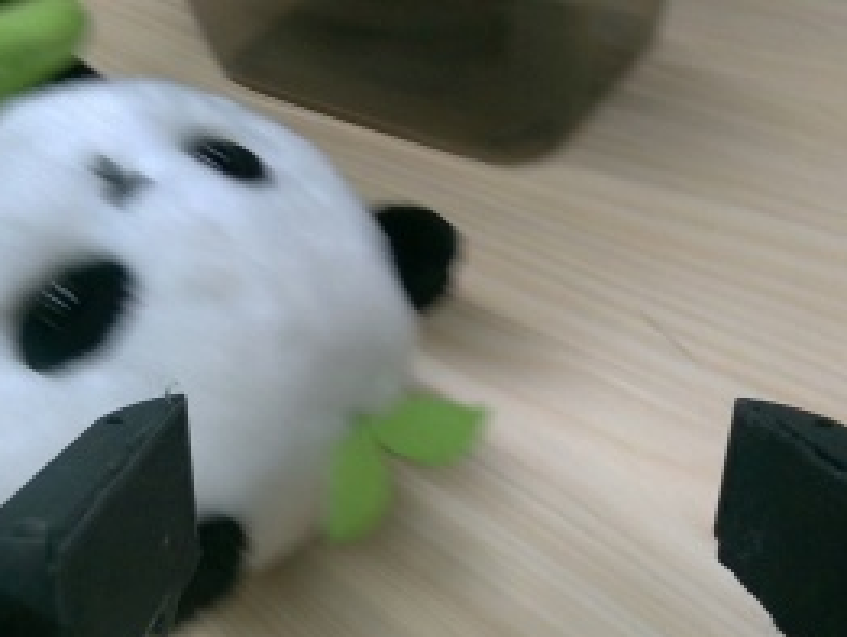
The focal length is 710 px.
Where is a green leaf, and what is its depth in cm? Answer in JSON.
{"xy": [357, 476], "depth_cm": 16.4}
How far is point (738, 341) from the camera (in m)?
0.222
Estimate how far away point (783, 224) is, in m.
0.247
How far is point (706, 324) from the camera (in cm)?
22.8
